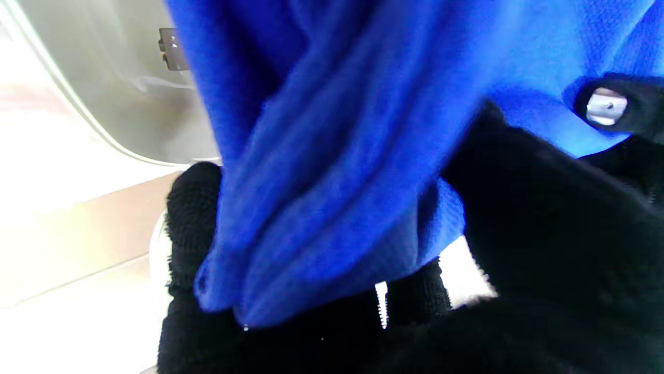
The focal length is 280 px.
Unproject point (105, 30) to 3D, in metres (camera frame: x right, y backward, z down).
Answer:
(-0.117, -0.142, -0.079)

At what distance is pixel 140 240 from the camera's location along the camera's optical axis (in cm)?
22.7

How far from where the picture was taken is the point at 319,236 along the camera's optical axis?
6.3 cm

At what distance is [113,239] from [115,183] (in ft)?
0.174

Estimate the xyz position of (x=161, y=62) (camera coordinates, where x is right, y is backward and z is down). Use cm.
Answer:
(-10.4, -17.0, -7.5)

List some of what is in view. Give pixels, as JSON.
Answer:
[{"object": "suitcase lid", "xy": [173, 49]}]

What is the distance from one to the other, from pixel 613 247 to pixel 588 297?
1.0 cm

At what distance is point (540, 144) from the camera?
0.062 metres

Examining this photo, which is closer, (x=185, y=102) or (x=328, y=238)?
(x=328, y=238)

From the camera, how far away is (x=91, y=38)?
14.1cm

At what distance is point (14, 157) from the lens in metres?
0.198

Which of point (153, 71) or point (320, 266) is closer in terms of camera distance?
point (320, 266)

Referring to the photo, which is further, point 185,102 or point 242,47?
point 185,102

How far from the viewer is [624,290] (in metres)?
0.049

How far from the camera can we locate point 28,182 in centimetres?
22.1

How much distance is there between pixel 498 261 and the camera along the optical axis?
0.061m

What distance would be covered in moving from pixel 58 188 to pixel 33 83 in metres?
0.113

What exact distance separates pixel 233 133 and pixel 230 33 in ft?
0.077
